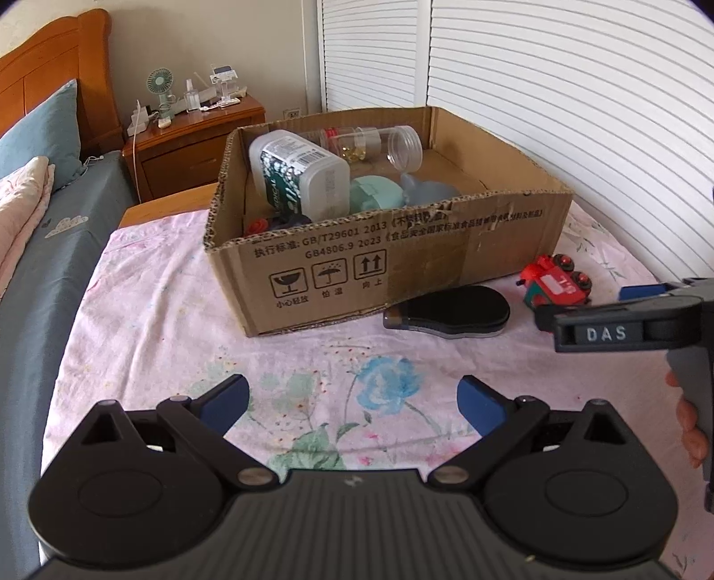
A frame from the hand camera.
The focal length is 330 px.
estimated depth of the spot at (x=542, y=163): 0.470m
the spot at (x=253, y=430) distance to camera: 0.170m
the spot at (x=284, y=350) depth (from camera): 0.208m
the spot at (x=606, y=470) / the spot at (x=253, y=430) distance: 0.168m
line length the spot at (x=200, y=376) to the spot at (x=353, y=530): 0.179m
the spot at (x=606, y=470) range from camera: 0.049m
camera range to the spot at (x=217, y=309): 0.235m
